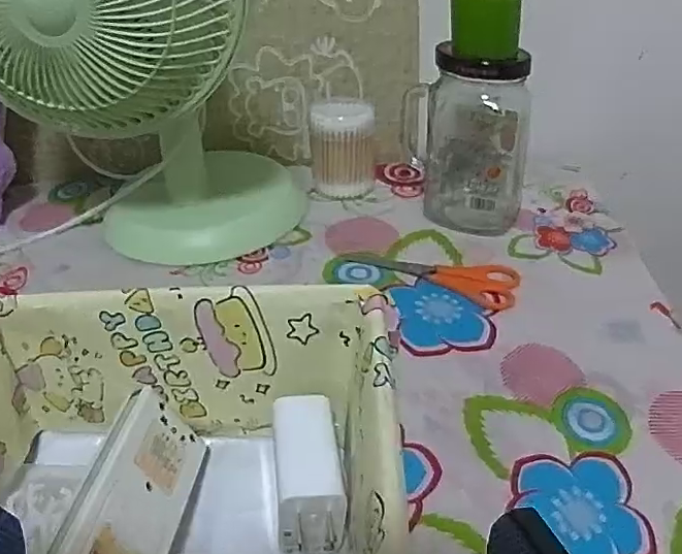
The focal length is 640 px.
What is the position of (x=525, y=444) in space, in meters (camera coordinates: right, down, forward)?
(0.100, 0.086, 0.320)

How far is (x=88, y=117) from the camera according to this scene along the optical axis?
386mm

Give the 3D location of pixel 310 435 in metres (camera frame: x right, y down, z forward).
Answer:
(-0.012, 0.066, 0.259)

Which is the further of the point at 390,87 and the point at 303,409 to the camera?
the point at 390,87

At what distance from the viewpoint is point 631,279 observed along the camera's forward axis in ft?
1.467

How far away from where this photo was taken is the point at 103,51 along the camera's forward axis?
1.106 feet

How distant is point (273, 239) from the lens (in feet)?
1.598

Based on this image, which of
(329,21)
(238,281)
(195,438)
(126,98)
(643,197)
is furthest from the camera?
(643,197)

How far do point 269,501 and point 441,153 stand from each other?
11.56 inches

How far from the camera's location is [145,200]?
505mm

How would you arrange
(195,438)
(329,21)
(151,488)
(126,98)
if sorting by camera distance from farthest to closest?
1. (329,21)
2. (126,98)
3. (195,438)
4. (151,488)

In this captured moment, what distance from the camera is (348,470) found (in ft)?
0.830

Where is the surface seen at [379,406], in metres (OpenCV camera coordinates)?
(0.013, 0.044, 0.214)

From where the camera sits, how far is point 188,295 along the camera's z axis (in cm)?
27.0

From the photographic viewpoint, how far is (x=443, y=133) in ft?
1.521

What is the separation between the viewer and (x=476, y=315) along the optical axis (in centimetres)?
41.1

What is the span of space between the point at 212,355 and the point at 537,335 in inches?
8.49

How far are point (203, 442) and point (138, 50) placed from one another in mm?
223

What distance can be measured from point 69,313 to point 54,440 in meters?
0.085

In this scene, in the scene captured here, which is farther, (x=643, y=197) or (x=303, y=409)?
(x=643, y=197)

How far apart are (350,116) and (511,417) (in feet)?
0.939
